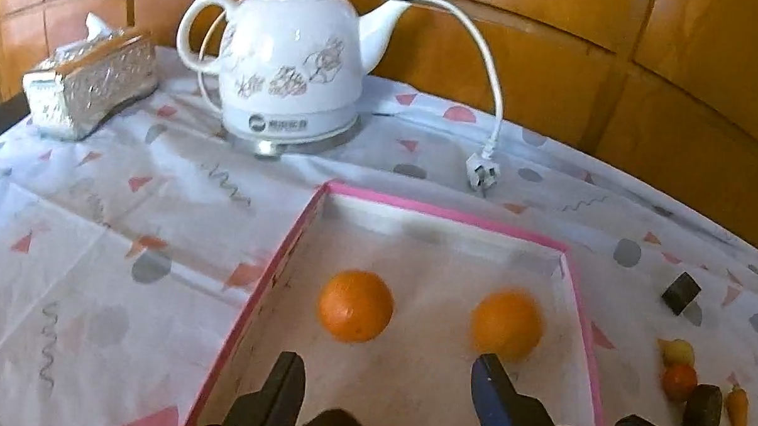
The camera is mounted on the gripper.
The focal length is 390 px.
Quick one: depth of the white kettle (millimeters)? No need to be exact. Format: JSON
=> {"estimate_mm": 289}
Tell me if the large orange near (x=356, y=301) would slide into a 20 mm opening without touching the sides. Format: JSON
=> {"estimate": false}
